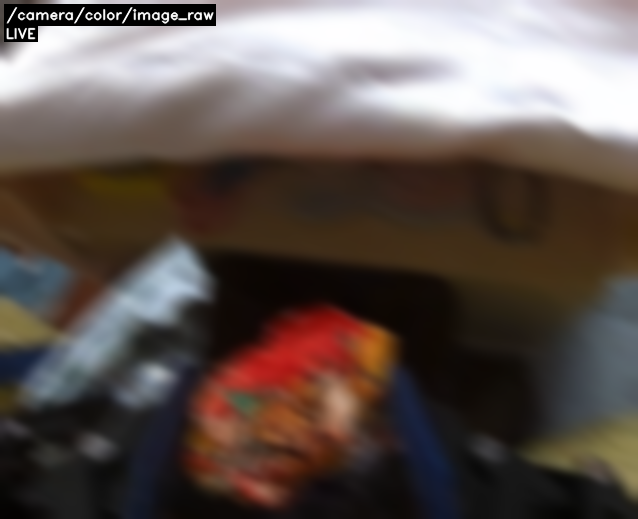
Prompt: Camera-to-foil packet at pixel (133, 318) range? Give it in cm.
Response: 14.9

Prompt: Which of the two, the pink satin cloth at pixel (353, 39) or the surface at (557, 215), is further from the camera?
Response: surface at (557, 215)

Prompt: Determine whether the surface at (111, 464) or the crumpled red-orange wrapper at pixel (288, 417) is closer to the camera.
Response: surface at (111, 464)

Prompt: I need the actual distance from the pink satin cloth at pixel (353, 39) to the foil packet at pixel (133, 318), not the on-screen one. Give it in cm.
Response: 13.5

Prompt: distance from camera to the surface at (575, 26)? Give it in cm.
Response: 10.0

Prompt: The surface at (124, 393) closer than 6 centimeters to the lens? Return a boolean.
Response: False

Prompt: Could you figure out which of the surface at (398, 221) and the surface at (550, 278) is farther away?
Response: surface at (398, 221)

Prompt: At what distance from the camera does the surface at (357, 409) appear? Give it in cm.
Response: 9.7

